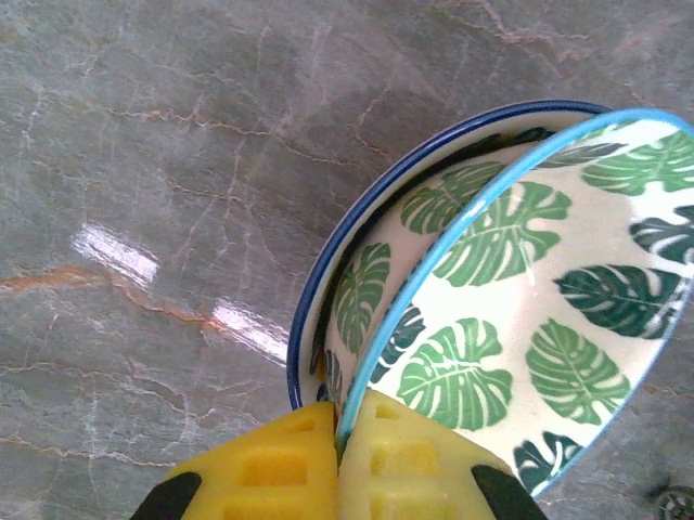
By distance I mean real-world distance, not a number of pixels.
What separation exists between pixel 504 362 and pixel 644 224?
64mm

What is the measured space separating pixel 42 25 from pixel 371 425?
13.4 centimetres

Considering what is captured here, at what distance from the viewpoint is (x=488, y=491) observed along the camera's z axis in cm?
5.7

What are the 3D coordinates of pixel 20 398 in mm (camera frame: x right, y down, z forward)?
(-118, 50, 155)

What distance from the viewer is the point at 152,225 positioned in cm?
14.2

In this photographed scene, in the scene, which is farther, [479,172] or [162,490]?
[479,172]

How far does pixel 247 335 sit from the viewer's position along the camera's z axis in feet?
0.539

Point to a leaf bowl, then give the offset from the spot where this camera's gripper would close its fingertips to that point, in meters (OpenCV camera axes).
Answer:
(521, 314), offset (0.064, -0.015, 0.061)

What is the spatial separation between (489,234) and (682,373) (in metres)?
0.171

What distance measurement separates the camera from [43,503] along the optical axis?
175 mm

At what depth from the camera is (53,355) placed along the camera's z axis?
0.152m

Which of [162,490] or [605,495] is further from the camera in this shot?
[605,495]

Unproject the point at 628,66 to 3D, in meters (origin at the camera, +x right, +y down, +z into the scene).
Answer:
(0.104, -0.071, 0.154)

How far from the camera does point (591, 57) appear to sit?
0.492ft

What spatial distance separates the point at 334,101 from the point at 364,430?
104 millimetres

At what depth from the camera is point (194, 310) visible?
0.511 feet

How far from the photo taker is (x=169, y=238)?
0.474 feet

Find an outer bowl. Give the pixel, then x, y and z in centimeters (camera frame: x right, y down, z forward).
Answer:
(316, 294), at (-0.6, 0.8, 9.9)

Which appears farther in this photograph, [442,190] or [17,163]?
[17,163]
